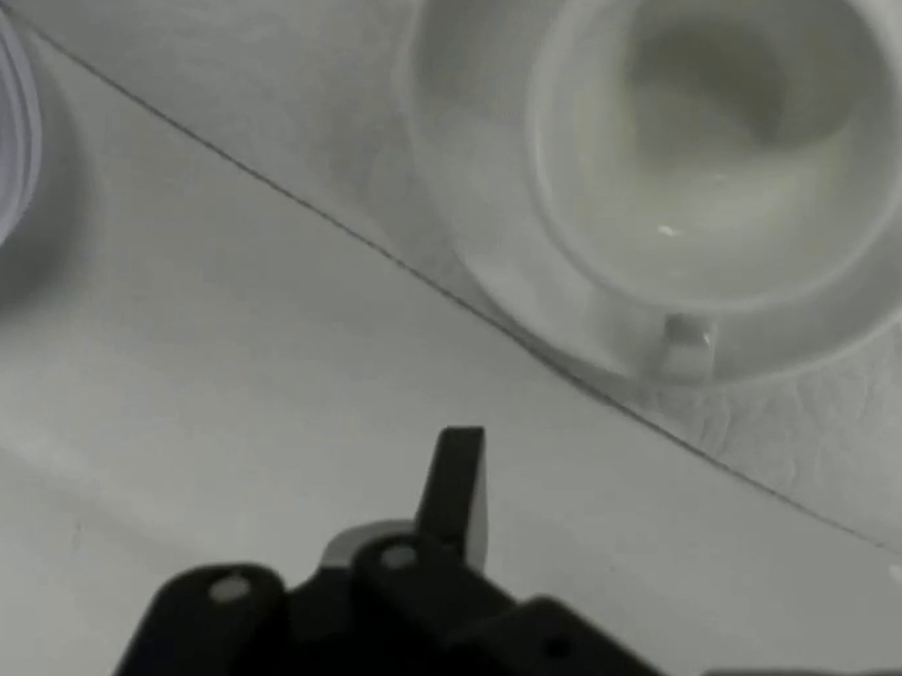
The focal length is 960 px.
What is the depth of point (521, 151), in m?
0.203
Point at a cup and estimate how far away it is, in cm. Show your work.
Location: (718, 107)
Edges: (560, 248), (863, 10)
Span in pixels = √((863 − 560)² + (248 − 10)²) = 385 px
Real span ≈ 7.6 cm
Depth = focal length × real span / span in pixels = 960 × 7.6 / 385 = 19.0 cm
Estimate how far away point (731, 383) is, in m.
0.218
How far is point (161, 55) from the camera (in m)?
0.214
